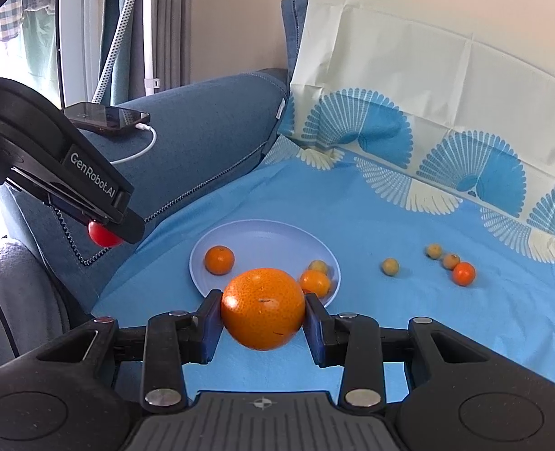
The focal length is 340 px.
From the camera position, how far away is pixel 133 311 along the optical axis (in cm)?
36.2

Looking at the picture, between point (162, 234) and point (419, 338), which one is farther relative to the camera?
point (162, 234)

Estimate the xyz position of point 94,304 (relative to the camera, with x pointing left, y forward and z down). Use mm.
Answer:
(213, 349, 93)

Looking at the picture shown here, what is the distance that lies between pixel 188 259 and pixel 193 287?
53 millimetres

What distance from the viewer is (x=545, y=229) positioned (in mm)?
599

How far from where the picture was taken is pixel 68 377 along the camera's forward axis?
56 mm

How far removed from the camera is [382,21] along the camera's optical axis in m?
0.628

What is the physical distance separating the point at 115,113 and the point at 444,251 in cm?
56.2

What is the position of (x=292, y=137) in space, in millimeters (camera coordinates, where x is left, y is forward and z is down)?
(-35, 773, -203)

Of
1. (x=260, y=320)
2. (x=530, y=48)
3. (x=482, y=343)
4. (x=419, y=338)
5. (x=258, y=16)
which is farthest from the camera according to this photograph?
(x=258, y=16)

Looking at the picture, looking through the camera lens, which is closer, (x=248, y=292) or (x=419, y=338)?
(x=419, y=338)

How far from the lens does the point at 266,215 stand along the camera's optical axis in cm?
56.1

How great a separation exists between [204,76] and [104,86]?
425 millimetres

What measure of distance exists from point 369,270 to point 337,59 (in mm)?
481

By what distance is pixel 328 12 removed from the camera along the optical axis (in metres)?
0.670

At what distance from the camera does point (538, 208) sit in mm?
604

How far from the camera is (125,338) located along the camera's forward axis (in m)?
0.085

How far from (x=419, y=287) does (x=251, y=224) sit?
0.266 m

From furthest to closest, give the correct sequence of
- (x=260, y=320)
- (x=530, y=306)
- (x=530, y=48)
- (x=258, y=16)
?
(x=258, y=16)
(x=530, y=48)
(x=530, y=306)
(x=260, y=320)

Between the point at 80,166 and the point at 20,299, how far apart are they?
277 millimetres

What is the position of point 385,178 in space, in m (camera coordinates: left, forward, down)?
(-0.230, 0.695, -0.100)

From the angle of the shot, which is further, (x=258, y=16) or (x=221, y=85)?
(x=258, y=16)

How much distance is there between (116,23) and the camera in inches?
30.45
